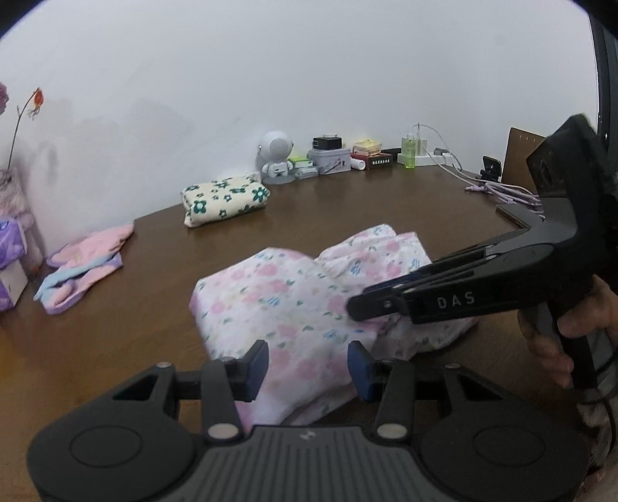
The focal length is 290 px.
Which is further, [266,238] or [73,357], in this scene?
[266,238]

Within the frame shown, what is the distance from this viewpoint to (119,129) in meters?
0.475

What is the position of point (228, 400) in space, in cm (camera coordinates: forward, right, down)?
(7.3, -2.2, 3.3)

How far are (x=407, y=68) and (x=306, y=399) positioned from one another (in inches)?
41.38

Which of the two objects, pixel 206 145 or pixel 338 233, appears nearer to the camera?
pixel 338 233

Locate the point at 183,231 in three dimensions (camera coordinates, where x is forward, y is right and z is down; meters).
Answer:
(0.472, -0.222, -0.085)

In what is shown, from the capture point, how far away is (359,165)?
740 mm

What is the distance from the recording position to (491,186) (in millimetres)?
585

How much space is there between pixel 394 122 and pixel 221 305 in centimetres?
89.5

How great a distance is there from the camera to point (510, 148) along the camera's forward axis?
2.950 ft

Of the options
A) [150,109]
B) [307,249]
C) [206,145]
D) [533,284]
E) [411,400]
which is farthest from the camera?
[206,145]

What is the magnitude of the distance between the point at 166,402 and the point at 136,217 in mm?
669

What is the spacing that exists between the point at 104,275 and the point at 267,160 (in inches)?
18.34

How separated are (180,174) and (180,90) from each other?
8.22 inches

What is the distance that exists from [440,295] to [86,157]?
0.713 m

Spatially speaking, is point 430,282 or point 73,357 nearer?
point 430,282

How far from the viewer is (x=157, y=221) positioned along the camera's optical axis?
536 mm

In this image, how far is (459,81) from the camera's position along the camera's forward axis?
88.5 centimetres

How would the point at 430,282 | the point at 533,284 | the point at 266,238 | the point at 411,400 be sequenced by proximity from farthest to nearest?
the point at 266,238 → the point at 430,282 → the point at 533,284 → the point at 411,400

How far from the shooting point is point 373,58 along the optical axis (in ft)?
2.236

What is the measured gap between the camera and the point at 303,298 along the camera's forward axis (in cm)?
23.1

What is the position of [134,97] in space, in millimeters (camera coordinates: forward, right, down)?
(456, -389, -406)

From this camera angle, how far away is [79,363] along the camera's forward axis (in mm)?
221
